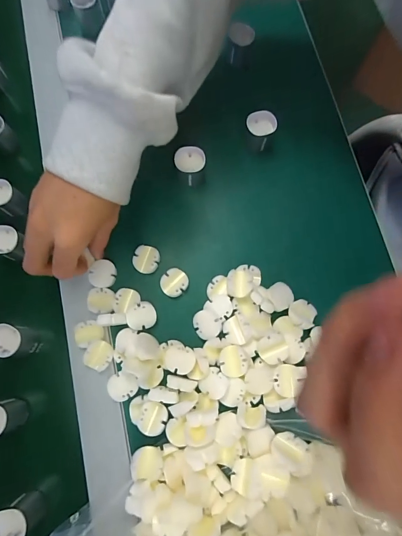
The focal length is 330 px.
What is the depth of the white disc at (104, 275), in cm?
32.8
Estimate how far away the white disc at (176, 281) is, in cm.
33.0
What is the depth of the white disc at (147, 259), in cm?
33.4
